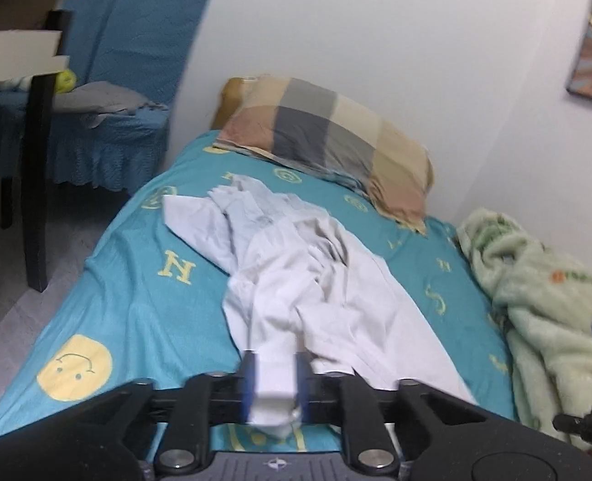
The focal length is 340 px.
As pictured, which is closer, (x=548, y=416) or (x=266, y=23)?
(x=548, y=416)

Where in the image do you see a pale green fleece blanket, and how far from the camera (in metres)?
(557, 316), 0.471 metres

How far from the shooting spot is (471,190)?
1.41 meters

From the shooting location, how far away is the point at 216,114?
43.33 inches

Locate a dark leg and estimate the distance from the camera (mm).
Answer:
(39, 166), 567 mm

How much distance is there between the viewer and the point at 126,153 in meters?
0.85

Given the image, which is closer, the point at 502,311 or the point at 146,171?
the point at 502,311

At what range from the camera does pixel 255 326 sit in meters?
0.31

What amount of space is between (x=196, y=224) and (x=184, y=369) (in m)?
0.23

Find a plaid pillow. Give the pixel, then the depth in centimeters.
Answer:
(329, 138), 101.0 centimeters

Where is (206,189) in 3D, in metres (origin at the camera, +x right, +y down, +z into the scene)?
(-0.165, -0.096, 0.615)

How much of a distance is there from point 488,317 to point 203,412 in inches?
30.10

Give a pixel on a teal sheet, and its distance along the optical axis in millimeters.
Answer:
[147,307], 300 millimeters

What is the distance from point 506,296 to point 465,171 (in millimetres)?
906

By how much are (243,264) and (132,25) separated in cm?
111.9

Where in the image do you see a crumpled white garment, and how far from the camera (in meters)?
[297,271], 0.373 meters

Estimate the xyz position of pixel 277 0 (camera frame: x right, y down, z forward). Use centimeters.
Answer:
(-5.1, -88.7, 102.4)

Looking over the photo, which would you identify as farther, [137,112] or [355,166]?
[355,166]

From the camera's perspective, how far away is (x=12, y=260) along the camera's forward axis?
74.2 centimetres

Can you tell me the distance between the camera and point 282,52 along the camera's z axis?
3.662ft

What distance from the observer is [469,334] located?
0.59 m

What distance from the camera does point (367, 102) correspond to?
1207 millimetres
